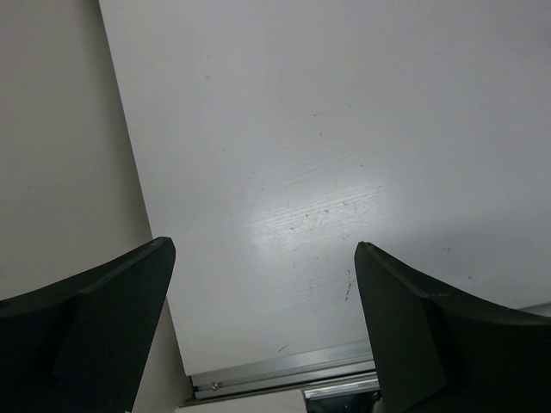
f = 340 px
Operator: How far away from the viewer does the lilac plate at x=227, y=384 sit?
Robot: I can't spot any lilac plate.
Operator: What is the true 3D distance from the surface at x=48, y=239 to the surface at x=211, y=375?
Robot: 280 mm
Operator: metal rail visible?
Robot: yes
Operator: Tell me how far into the scene the surface at x=436, y=101 sits, measured from the camera.
Robot: 409 mm
